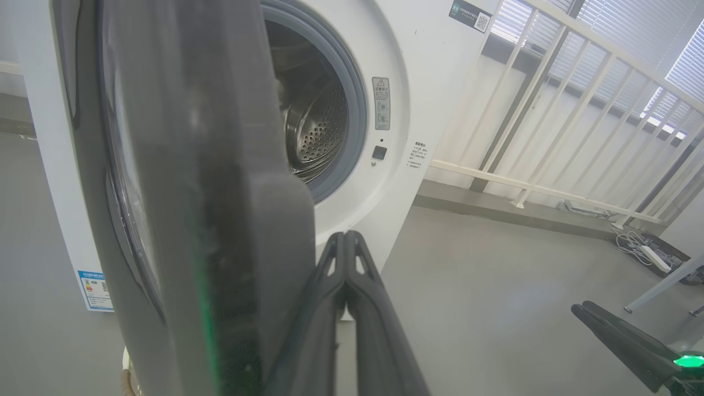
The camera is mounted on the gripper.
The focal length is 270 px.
The camera sees the spot at (570, 232) at a depth of 1.47m.
